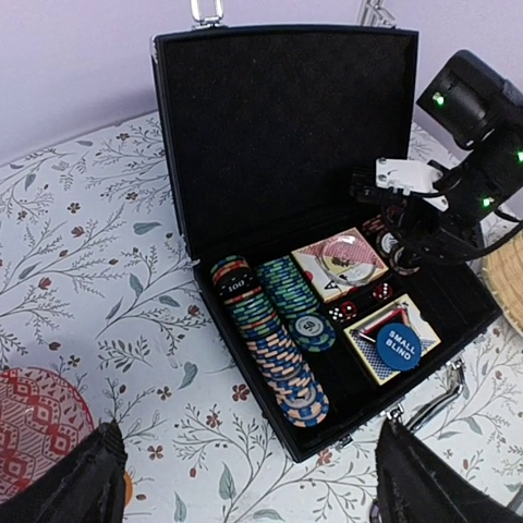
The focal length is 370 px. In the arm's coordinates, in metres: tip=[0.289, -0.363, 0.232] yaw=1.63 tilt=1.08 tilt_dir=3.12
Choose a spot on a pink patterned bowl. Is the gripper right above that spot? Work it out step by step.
Pink patterned bowl: pixel (26, 418)
Spot straight below the gripper: (211, 474)
Error right in the image ≈ -0.166 m
Error up in the image ≈ 0.027 m
Image right, in the arm's axes = (cos(yaw), sin(yaw)) = (cos(1.63), sin(1.63)) = (-0.059, 0.998)
Image up, in the arm's axes = (-sin(yaw), cos(yaw)) = (-0.998, -0.059)
Move = error right × image right + error up × image up = -0.166 × (-0.059, 0.998) + 0.027 × (-0.998, -0.059) = (-0.017, -0.167) m
New position = tip + move = (0.289, -0.363) + (-0.017, -0.167) = (0.272, -0.530) m
Length of the move = √((-0.017)² + (-0.167)²) = 0.168 m
Lined up (within 0.02 m)? 0.168 ≥ 0.02, so no
